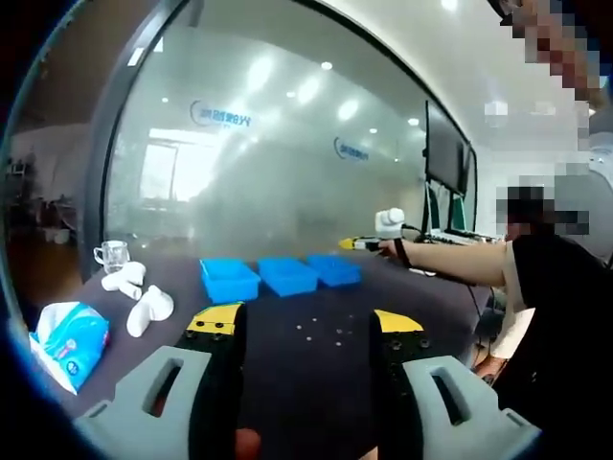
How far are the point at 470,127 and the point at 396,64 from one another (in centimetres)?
190.5

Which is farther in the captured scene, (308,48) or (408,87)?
(408,87)

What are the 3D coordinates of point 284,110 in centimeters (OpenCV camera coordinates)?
(-11.3, -45.7, 74.8)

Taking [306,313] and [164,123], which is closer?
[306,313]

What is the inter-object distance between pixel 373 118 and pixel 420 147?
0.632 metres

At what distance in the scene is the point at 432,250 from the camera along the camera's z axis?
0.398 m

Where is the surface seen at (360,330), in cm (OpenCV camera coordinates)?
(9.1, 20.5, 34.0)

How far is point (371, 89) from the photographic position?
1.020m

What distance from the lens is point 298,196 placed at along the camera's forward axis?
83.6 cm

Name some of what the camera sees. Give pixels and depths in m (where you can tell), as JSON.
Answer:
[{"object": "dark screen", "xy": [448, 153], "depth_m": 0.867}, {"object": "clear glass mug", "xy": [111, 255]}, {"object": "dark table", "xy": [287, 383], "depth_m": 0.195}]

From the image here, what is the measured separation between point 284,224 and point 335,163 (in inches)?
14.76

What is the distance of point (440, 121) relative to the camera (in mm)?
780

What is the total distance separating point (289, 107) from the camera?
0.757 metres

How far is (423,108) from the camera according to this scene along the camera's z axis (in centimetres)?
143.1

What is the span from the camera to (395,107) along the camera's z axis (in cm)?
116.7

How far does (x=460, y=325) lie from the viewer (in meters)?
0.318

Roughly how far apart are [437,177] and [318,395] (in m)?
0.929

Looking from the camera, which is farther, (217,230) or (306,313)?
(217,230)
